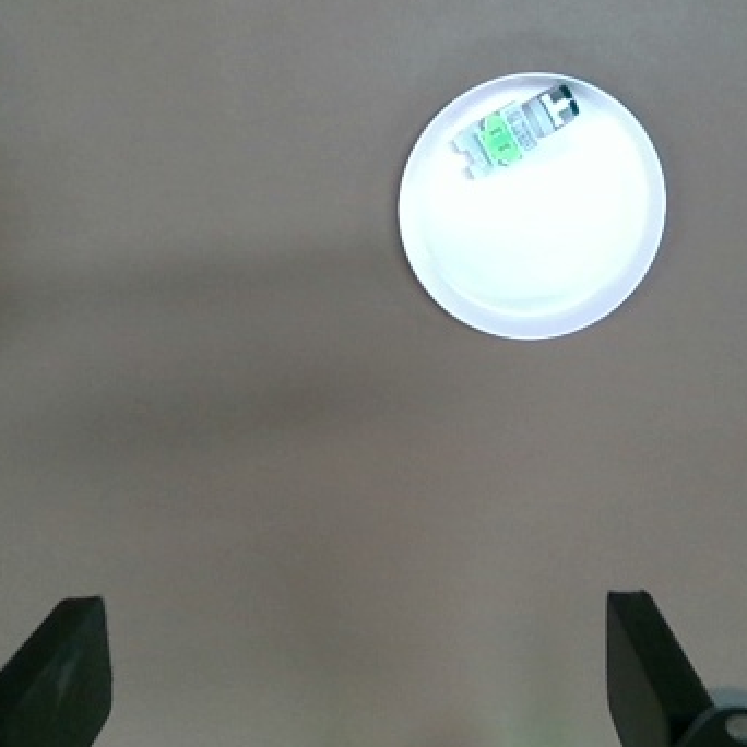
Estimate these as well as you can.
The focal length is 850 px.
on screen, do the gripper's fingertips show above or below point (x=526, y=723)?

above

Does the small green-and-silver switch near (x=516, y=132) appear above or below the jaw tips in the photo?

above

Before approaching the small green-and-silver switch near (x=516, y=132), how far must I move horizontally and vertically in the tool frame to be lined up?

right by 8.3cm, up by 12.6cm

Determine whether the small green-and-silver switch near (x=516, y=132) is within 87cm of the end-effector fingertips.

yes

